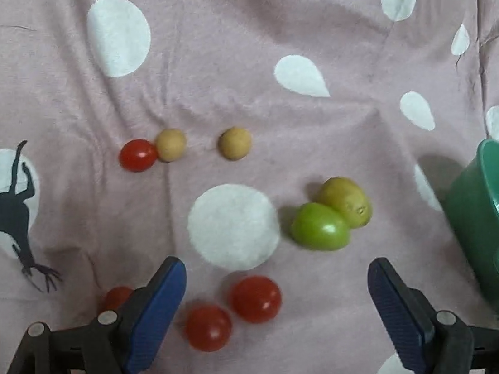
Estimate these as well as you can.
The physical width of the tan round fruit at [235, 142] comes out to 29 millimetres.
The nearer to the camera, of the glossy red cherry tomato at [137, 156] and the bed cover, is the glossy red cherry tomato.
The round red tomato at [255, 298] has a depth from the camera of 153 millimetres.
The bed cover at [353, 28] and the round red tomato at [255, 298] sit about 306 millimetres from each other.
